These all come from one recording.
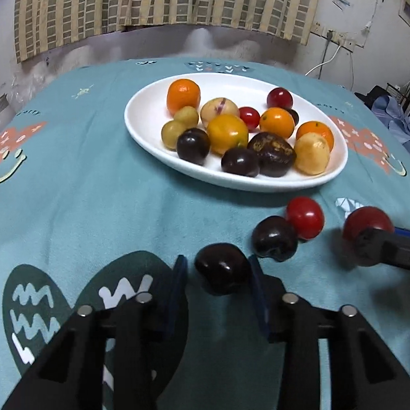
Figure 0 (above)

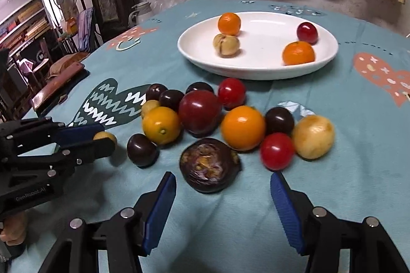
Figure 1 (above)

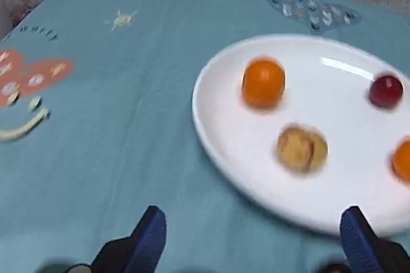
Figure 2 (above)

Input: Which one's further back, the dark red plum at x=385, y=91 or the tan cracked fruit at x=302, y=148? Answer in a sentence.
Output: Comparing how far the dark red plum at x=385, y=91 and the tan cracked fruit at x=302, y=148 are from the camera, the farther is the dark red plum.
